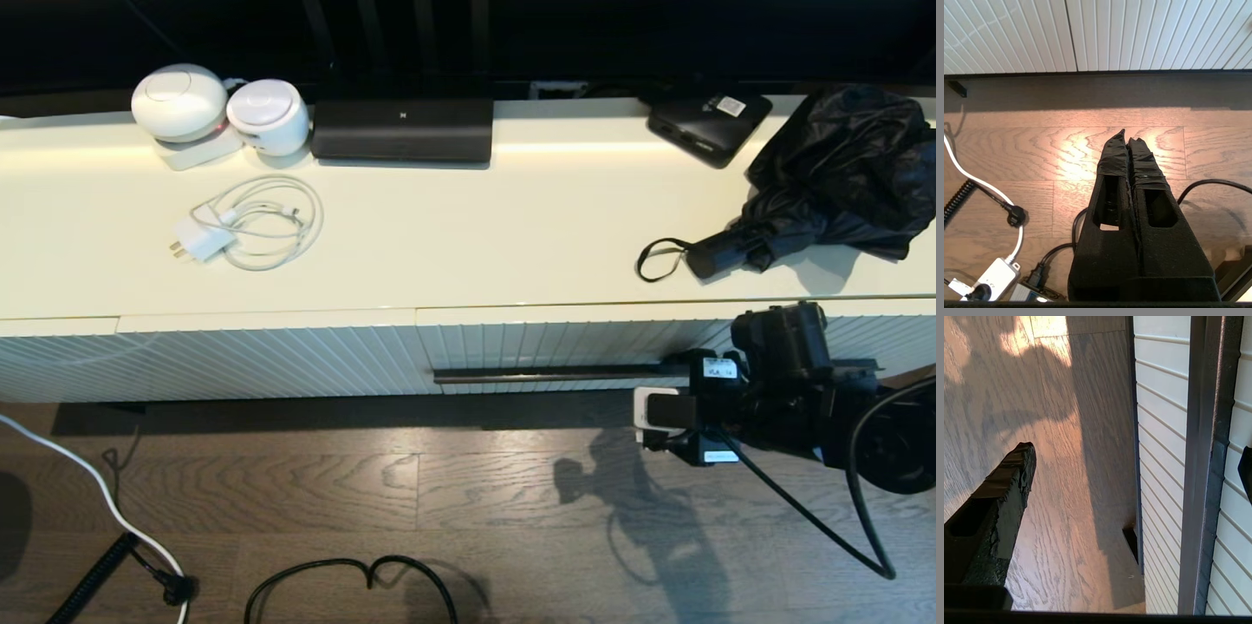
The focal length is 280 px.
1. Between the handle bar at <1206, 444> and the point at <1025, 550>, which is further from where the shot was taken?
The point at <1025, 550> is more distant.
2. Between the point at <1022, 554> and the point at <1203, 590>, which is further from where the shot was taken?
The point at <1022, 554> is more distant.
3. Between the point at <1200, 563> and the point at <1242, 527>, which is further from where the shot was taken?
The point at <1200, 563> is more distant.
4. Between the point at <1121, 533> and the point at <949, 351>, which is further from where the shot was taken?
The point at <1121, 533> is more distant.
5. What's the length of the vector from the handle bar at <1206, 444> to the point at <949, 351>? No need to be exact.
32 centimetres
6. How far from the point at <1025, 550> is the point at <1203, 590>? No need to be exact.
About 35 centimetres apart.
